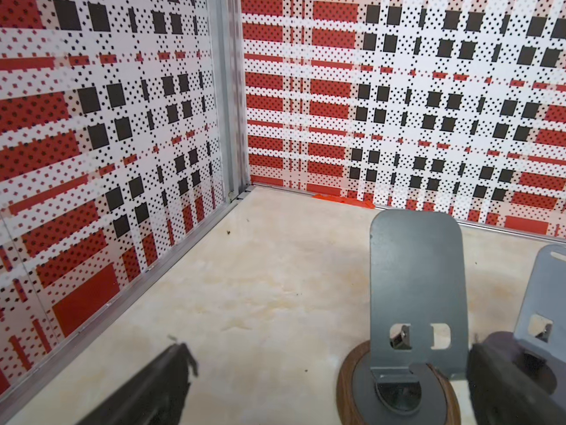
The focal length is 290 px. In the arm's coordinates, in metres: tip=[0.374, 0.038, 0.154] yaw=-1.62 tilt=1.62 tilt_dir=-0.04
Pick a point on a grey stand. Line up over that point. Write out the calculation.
Grey stand: pixel (418, 284)
Where the gripper would land: below the picture
Gap right in the picture: about 0.068 m
Gap up in the picture: about 0.091 m
Picture right, in the arm's axes = (cos(yaw), sin(yaw)) = (cos(-1.62), sin(-1.62)) = (-0.049, -0.999)
Picture up, in the arm's axes = (-sin(yaw), cos(yaw)) = (0.999, -0.049)
Move = gap right * picture right + gap up * picture up = 0.068 * (-0.049, -0.999) + 0.091 * (0.999, -0.049) = (0.088, -0.072) m
Target = tip + move = (0.374, 0.038) + (0.088, -0.072) = (0.462, -0.034) m
Length of the move = sqrt(0.088^2 + (-0.072)^2) = 0.114 m
Lined up to begin with (within 0.02 m)? 0.114 >= 0.02, so no
